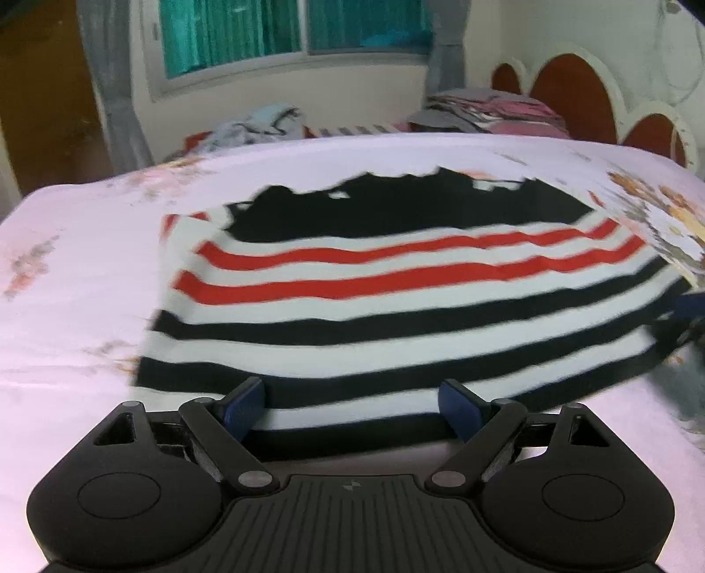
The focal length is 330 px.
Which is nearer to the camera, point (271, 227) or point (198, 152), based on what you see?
point (271, 227)

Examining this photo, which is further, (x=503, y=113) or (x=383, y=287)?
(x=503, y=113)

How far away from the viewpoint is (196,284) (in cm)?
20.2

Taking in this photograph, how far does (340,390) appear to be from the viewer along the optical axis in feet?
0.523

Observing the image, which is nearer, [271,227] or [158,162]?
[271,227]

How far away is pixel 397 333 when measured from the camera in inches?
7.24

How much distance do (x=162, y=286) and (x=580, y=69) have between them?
5.652 feet

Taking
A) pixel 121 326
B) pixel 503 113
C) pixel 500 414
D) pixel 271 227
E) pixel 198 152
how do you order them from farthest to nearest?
pixel 198 152
pixel 503 113
pixel 271 227
pixel 121 326
pixel 500 414

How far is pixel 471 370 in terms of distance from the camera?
0.166 m

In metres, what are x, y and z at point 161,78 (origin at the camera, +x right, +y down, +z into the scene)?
(-1.043, -1.230, 1.244)

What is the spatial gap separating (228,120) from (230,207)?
5.230 ft

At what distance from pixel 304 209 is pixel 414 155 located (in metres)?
0.227

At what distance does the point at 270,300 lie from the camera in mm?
198

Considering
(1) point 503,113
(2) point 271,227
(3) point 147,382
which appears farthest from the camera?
(1) point 503,113

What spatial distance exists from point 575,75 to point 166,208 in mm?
1681

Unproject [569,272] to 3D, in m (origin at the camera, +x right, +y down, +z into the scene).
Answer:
(0.168, -0.025, 0.217)

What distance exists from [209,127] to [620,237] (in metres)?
1.868

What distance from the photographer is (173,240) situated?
251mm

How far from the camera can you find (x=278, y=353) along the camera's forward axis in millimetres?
172

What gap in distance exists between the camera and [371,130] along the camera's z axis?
5.238 feet

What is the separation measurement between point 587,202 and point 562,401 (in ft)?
0.997

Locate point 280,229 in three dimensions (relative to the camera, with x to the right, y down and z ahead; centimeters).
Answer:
(-6.1, -6.2, 26.3)

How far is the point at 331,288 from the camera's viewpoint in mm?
207
